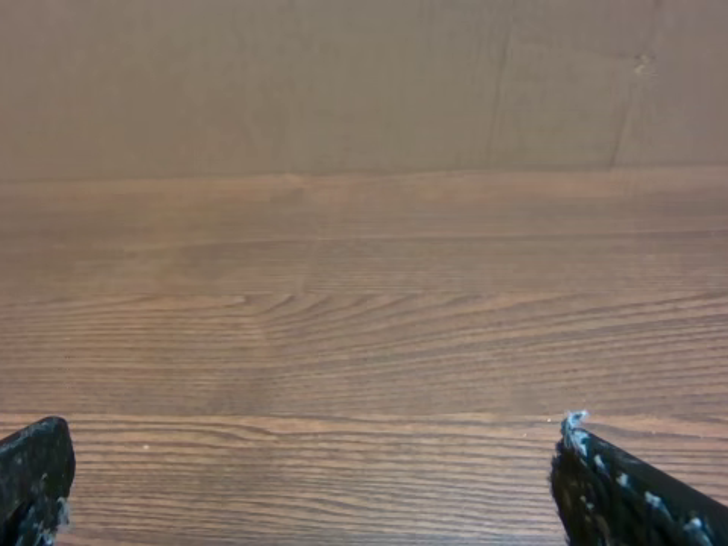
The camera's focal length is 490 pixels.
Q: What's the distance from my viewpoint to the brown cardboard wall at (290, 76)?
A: The camera is 0.552 m from the brown cardboard wall at (290, 76).
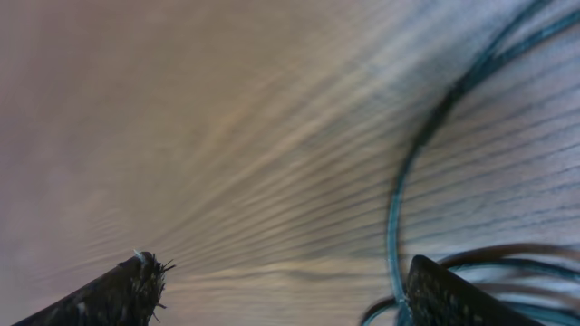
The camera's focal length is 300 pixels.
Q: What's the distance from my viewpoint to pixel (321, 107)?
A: The camera is 0.183 m from pixel (321, 107).
